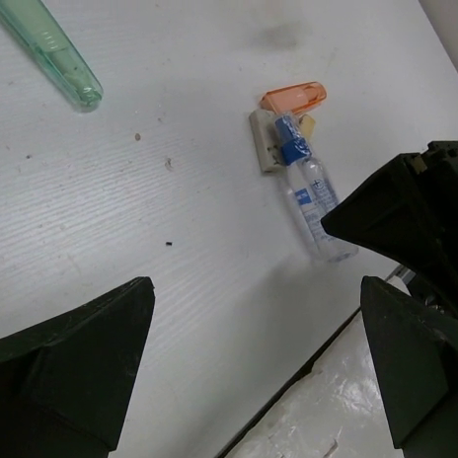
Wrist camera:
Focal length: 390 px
pointing line of jaws within 1 inch of the blue cap
Return a boolean.

false

Looking down from my wrist, is the green highlighter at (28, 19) off to my left? Return a boolean.

true

how far ahead of the gripper tips is the blue cap along its axis
(Unit: inches)

7.1

